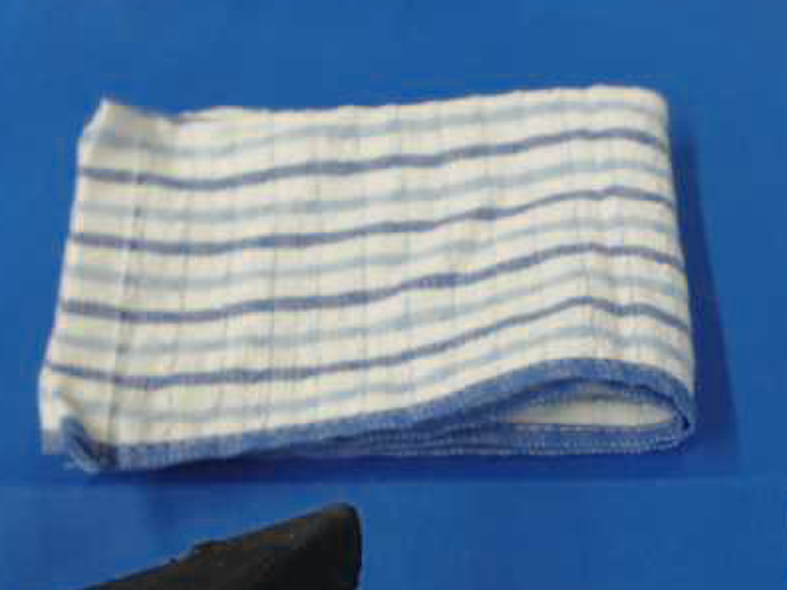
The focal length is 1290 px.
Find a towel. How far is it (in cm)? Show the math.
Location: (376, 277)
Edges: (58, 288), (686, 268)
Apparent size = √((686 - 58)² + (288 - 268)²) = 628 px
Real size ≈ 17.6 cm
Depth = focal length · real size / apparent size = 1290 · 17.6 / 628 = 36.2 cm
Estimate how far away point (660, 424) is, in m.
0.35
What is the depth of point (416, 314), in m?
0.36
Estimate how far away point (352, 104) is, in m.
0.43
